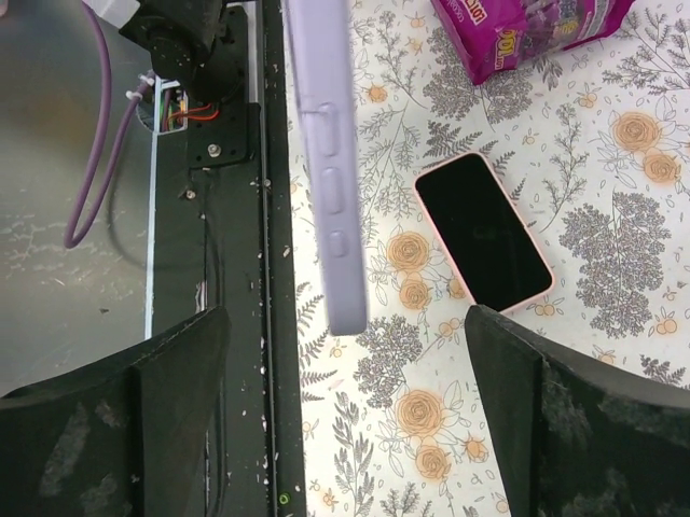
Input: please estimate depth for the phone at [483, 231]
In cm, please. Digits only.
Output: 38.3
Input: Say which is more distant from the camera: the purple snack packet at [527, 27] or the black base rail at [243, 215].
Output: black base rail
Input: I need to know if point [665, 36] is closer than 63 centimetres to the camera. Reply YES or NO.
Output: YES
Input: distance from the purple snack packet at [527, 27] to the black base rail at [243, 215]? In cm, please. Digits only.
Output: 31.9
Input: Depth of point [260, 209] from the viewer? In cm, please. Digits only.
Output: 44.1
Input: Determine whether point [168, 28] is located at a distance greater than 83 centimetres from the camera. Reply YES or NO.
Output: NO
